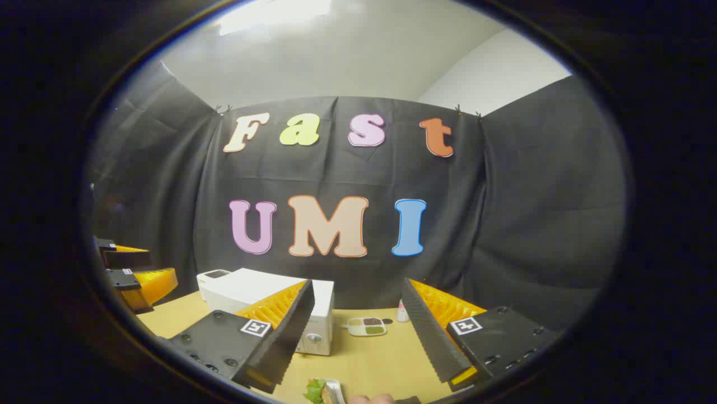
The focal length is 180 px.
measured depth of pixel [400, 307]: 0.654 m
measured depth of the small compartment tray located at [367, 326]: 0.596 m
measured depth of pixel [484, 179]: 0.790 m
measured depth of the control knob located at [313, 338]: 0.359 m
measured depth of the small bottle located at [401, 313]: 0.632 m
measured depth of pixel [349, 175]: 0.823 m
